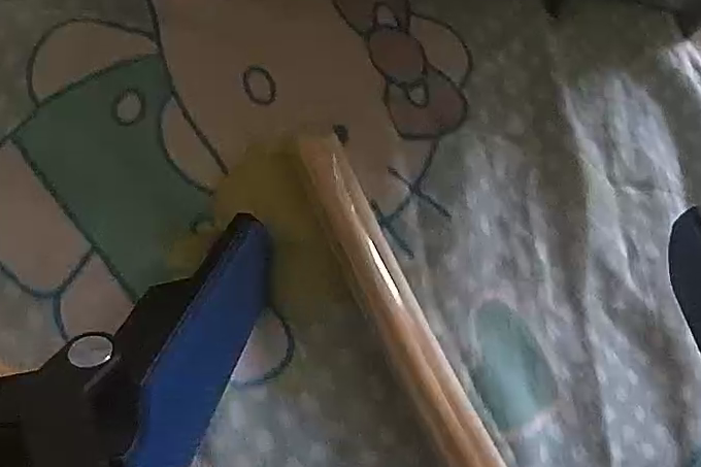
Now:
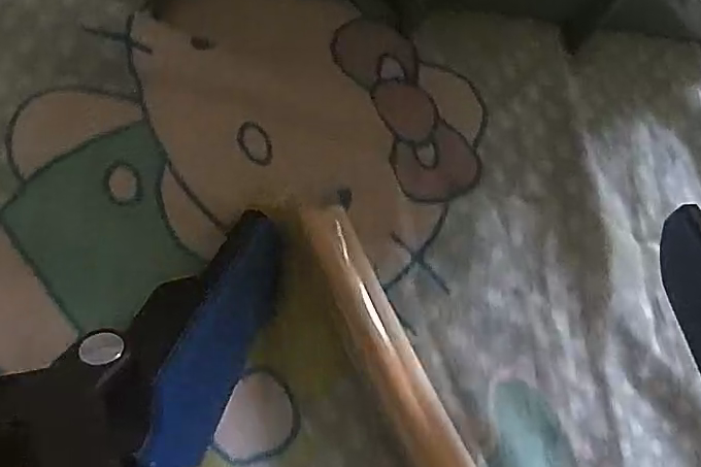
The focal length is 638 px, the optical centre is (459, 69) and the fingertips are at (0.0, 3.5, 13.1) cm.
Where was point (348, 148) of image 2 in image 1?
[344, 90]
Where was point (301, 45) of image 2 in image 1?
out of view
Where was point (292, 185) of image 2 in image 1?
[291, 122]
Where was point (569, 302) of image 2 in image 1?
[549, 234]
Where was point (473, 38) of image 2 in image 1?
out of view
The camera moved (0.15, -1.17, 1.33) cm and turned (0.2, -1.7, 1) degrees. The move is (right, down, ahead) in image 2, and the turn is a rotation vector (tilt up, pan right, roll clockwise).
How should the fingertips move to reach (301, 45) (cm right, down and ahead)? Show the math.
Match in image 1: out of view, so can't triangulate
Depth by eye ≈ 13.5 cm
Right of the camera = (x − centre x) × depth ÷ focal length = (301 − 459) × 13.5 ÷ 638 = -3.3 cm
Down from the camera = (y − centre y) × depth ÷ focal length = (45 − 69) × 13.5 ÷ 638 = -0.5 cm
Offset = (right, down, depth) − fingertips = (-3.3, -0.5, 13.5) − (0.0, 3.5, 13.1) = (-3.3, -4.0, 0.4) cm
Is that point where the fingertips would close? no
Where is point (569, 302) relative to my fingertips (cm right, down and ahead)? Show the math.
Match in image 1: (549, 234)
Lens distortion: too large to triangulate
Depth by eye ≈ 12.9 cm
Right of the camera ≈ 2.4 cm
Down from the camera ≈ 5.0 cm
Offset = (right, down, depth) − fingertips = (2.4, 5.0, 12.9) − (0.0, 3.5, 13.1) = (2.4, 1.5, -0.2) cm
Is that point where the fingertips would close? maybe
